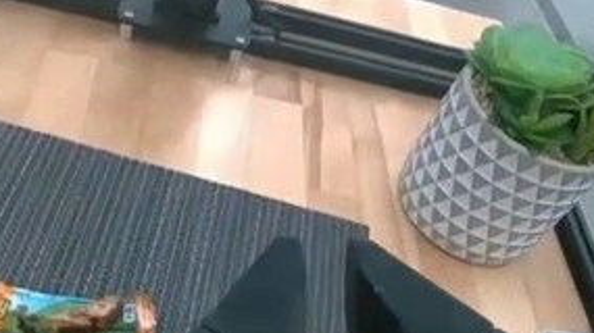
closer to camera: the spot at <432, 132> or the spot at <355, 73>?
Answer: The spot at <432, 132> is in front.
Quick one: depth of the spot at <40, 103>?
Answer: About 0.540 metres.
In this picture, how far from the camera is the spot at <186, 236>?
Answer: Somewhere near 0.497 metres.
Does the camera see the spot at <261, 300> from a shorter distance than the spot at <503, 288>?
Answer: Yes.
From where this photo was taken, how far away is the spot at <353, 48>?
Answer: Its depth is about 0.709 metres.
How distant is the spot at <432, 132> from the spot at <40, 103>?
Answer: Straight line: 0.319 metres.
